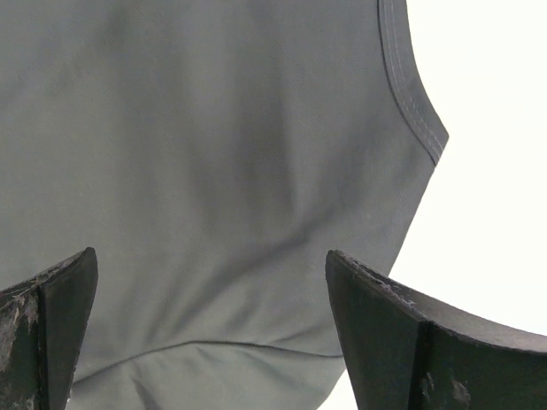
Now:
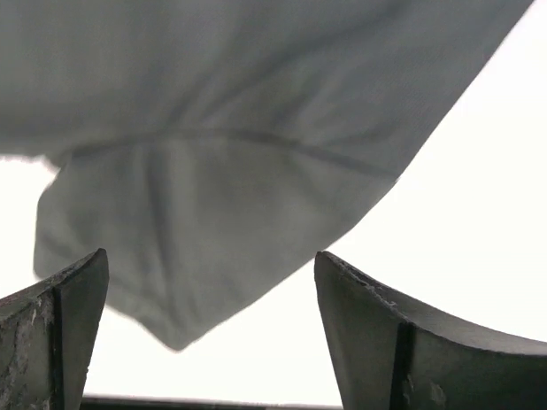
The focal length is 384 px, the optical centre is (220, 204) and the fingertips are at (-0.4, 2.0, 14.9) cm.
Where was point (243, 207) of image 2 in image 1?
[223, 397]
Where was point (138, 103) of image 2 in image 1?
[117, 334]
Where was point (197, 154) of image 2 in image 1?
[174, 363]
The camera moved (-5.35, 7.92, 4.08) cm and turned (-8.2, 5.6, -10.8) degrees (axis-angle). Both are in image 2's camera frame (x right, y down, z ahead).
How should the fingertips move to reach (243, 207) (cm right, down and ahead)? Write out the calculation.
Match in image 1: (223, 397)
Lens distortion: small
Without the rotation = (223, 397) rotated by (8.2, -5.6, 10.8) degrees = (157, 328)
Shift in y = 328 - 207 = 121 px
Pixels from centre = 328 - 204 = 124 px
Depth = (focal length * move down - pixels from centre * move ahead) / shift = (384 * 7.92 - 124 * 4.08) / 121 = (3041.28 - 505.92) / 121 = 2535.36 / 121 = 21.0 cm
Right of the camera = (x - centre x) * depth / focal length = (243 - 220) * 21.0 / 384 = 1.3 cm
Down from the camera = (y - centre y) * depth / focal length = (207 - 204) * 21.0 / 384 = 0.2 cm
From the fingertips = (right, down, depth) - fingertips = (1.3, 0.2, 21.0) - (-0.4, 2.0, 14.9) = (1.7, -1.8, 6.1) cm
Is that point where the fingertips would close? no
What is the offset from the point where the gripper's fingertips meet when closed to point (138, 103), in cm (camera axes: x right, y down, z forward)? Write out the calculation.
Match in image 1: (117, 334)
Lens distortion: small
Without the rotation = (117, 334) rotated by (8.2, -5.6, 10.8) degrees = (62, 254)
Shift in y = 254 - 103 = 151 px
Pixels from centre = 254 - 204 = 50 px
Depth = (focal length * move down - pixels from centre * move ahead) / shift = (384 * 7.92 - 50 * 4.08) / 151 = (3041.28 - 204) / 151 = 2837.28 / 151 = 18.8 cm
Right of the camera = (x - centre x) * depth / focal length = (138 - 220) * 18.8 / 384 = -4.0 cm
Down from the camera = (y - centre y) * depth / focal length = (103 - 204) * 18.8 / 384 = -4.9 cm
From the fingertips = (right, down, depth) - fingertips = (-4.0, -4.9, 18.8) - (-0.4, 2.0, 14.9) = (-3.6, -6.9, 3.9) cm
Is that point where the fingertips would close? no
